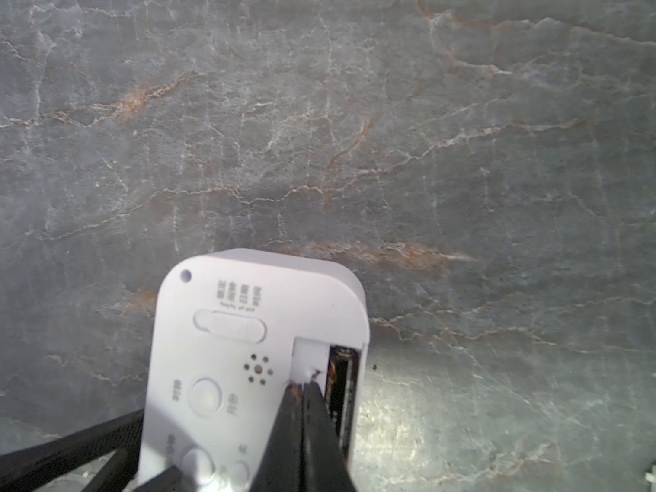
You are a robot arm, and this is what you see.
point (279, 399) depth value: 0.093m
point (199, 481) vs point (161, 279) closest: point (199, 481)
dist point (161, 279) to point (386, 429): 0.130m
